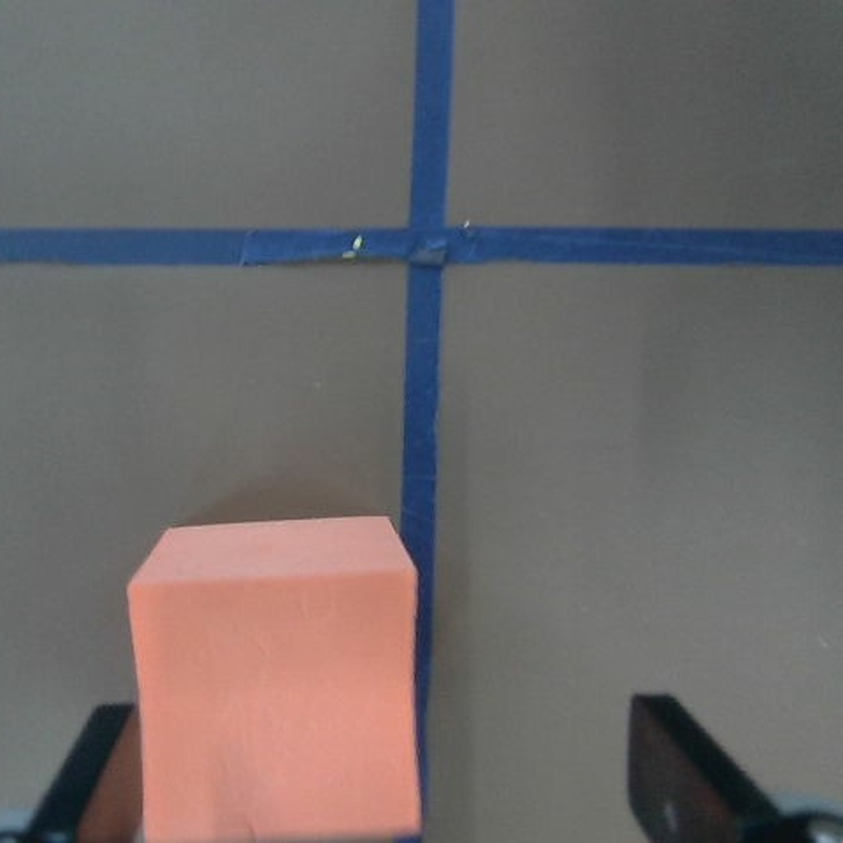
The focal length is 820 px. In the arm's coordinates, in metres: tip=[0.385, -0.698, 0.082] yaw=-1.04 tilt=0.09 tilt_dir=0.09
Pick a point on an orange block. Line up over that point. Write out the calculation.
Orange block: at (273, 627)
Going straight down, the gripper lands at: (373, 696)
Error right in the picture: about -0.021 m
Error up in the picture: about 0.016 m
Picture right, in the arm's axes = (cos(yaw), sin(yaw)) = (cos(-1.04), sin(-1.04)) = (0.506, -0.862)
Picture up, in the arm's axes = (-sin(yaw), cos(yaw)) = (0.862, 0.506)
Move = error right * picture right + error up * picture up = -0.021 * (0.506, -0.862) + 0.016 * (0.862, 0.506) = (0.003, 0.026) m
Goal = tip + move = (0.385, -0.698) + (0.003, 0.026) = (0.388, -0.672) m
Distance to move = sqrt(0.003^2 + 0.026^2) = 0.026 m
Lined up before the move (within 0.02 m)? 0.026 >= 0.02, so no
